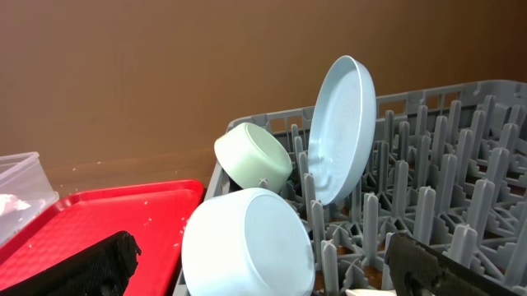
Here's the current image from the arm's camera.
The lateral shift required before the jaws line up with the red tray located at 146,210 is 194 mm to the left.
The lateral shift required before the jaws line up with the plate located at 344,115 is 109 mm to the right.
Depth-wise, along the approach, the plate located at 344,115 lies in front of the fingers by 268 mm.
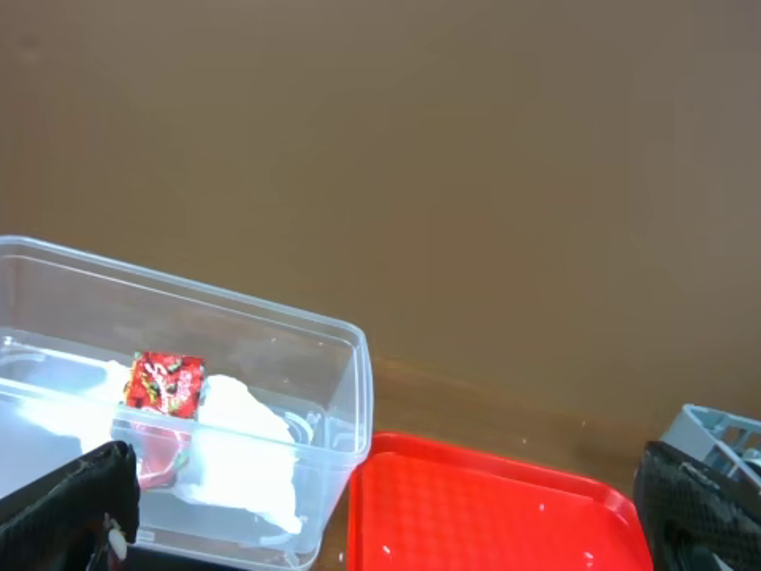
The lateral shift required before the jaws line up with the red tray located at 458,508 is 59 mm to the right.
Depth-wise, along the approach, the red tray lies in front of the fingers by 243 mm.
